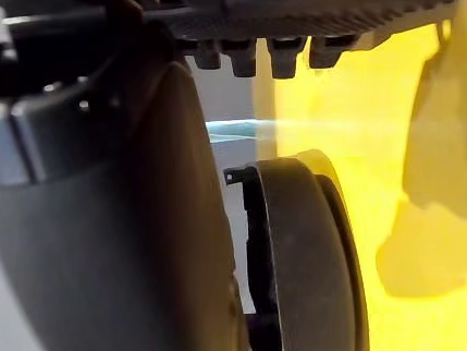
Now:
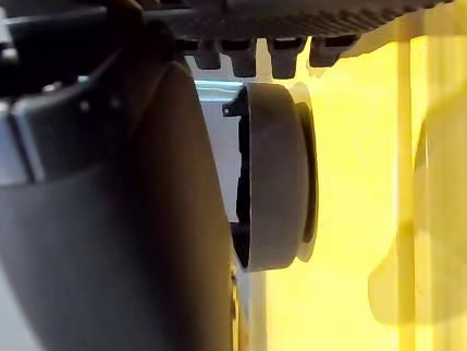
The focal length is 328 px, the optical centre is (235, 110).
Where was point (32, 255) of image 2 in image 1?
on the gripper
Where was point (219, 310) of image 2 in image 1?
on the gripper
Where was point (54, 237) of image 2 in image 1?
on the gripper
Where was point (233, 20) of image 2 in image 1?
on the gripper
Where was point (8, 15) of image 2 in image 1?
on the gripper
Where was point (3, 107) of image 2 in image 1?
on the gripper
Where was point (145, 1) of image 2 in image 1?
on the gripper
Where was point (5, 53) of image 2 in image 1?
on the gripper
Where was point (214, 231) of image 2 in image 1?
on the gripper
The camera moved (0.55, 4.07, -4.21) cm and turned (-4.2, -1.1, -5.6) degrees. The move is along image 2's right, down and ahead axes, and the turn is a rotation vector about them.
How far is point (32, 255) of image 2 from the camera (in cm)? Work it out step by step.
Same point in image 1: it moves with the camera, so can't triangulate
Depth by eye ~ 4.6 cm
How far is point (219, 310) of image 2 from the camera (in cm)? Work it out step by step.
Same point in image 1: it moves with the camera, so can't triangulate
Depth by eye ~ 7.1 cm
